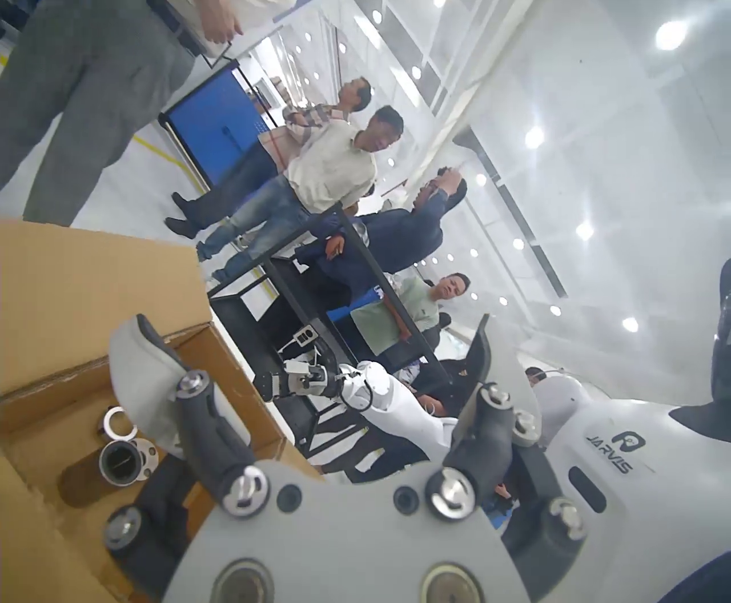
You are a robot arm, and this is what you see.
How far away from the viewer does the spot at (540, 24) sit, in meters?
3.4 meters

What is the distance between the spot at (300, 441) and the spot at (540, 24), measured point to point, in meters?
5.8 meters

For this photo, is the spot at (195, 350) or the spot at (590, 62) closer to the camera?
the spot at (195, 350)

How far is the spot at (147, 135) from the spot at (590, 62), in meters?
5.5 meters

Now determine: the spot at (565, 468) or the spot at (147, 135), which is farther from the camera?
the spot at (147, 135)

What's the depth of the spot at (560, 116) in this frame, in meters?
3.9 meters

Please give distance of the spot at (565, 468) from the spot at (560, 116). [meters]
5.6 meters

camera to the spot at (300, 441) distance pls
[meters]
1.2 meters

